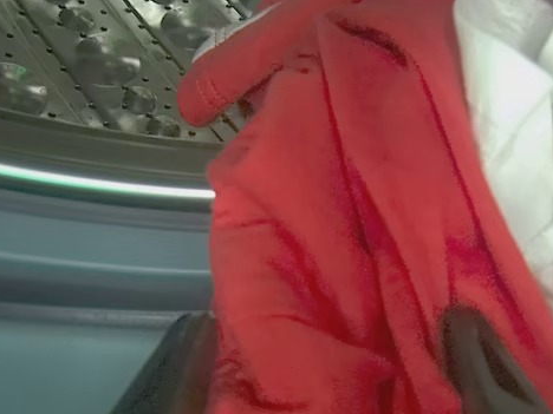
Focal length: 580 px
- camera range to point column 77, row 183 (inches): 5.9
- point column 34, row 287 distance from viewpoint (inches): 5.5
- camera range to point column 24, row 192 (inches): 5.8
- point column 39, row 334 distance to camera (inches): 5.3
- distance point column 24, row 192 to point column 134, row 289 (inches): 1.4
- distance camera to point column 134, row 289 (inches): 5.6
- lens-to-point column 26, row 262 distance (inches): 5.6
